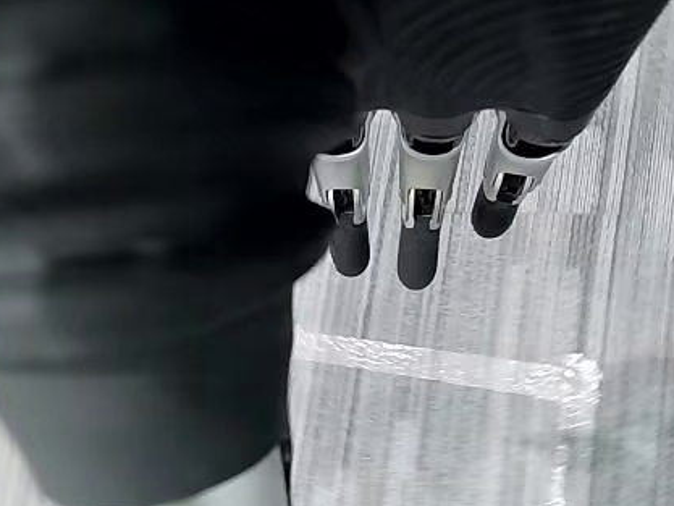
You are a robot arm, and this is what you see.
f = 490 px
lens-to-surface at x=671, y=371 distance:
47 cm
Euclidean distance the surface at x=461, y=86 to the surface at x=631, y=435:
54 cm
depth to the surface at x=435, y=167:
13 cm
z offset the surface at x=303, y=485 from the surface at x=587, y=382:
13 cm
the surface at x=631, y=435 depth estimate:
48 cm
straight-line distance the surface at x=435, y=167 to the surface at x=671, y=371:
49 cm
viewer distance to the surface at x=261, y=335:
6 cm
